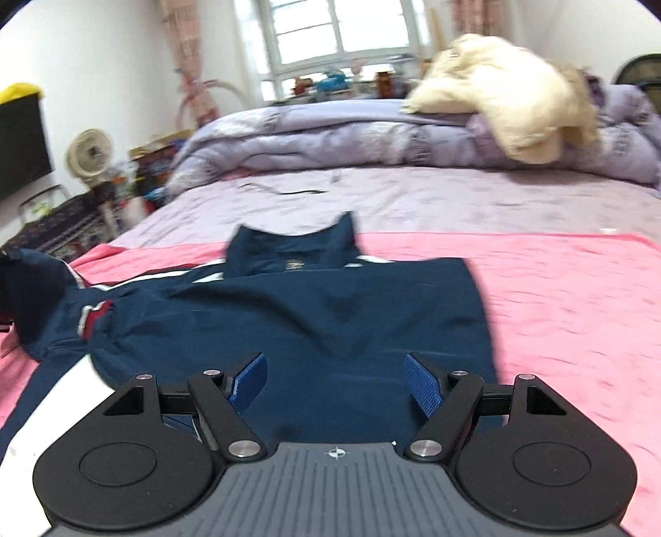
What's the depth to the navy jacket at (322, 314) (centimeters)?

Its depth is about 27.3 centimeters.

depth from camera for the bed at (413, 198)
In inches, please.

23.2 inches from the camera.

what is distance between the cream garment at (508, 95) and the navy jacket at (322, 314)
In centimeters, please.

Around 71.4 centimeters, point to point.

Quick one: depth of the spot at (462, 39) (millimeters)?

Depth: 788 millimeters.

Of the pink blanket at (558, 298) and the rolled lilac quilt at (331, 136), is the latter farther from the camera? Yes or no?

yes

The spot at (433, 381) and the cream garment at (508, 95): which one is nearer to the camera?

The spot at (433, 381) is closer to the camera.

